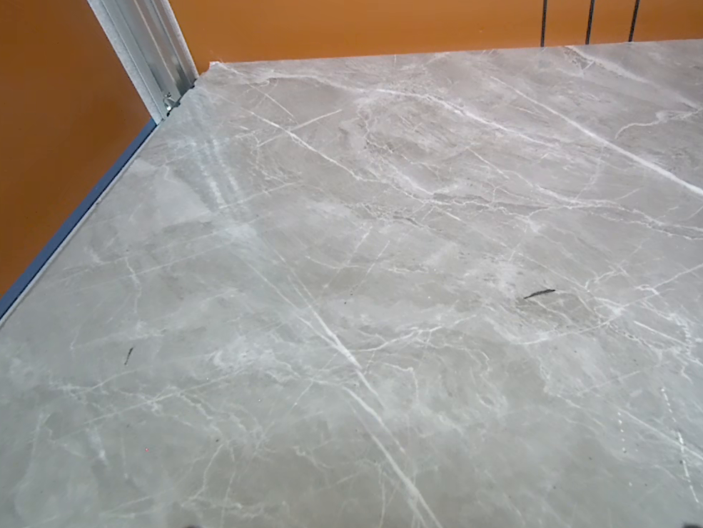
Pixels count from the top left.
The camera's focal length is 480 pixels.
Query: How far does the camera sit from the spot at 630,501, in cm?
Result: 14.5 cm
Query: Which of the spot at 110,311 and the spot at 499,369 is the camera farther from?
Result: the spot at 110,311
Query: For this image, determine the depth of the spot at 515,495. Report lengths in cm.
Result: 15.7 cm
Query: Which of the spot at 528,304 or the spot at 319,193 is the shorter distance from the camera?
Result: the spot at 528,304
